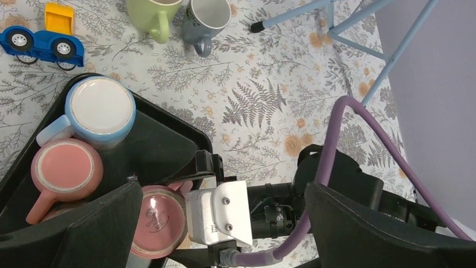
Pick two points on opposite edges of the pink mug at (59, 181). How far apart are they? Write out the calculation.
Real span ≈ 6.7 cm
Opposite edges: (41, 148), (70, 202)
Span in pixels = √((70 − 41)² + (202 − 148)²) = 61 px
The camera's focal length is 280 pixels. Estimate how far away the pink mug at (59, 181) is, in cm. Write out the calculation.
Distance from the camera = focal length × real span / span in pixels = 280 × 6.7 / 61 = 30.8 cm
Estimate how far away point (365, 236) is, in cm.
8.6
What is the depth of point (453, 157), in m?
0.72
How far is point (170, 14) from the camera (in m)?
0.42
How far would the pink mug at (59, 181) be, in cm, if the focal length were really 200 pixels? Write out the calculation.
Distance from the camera = focal length × real span / span in pixels = 200 × 6.7 / 61 = 22.0 cm
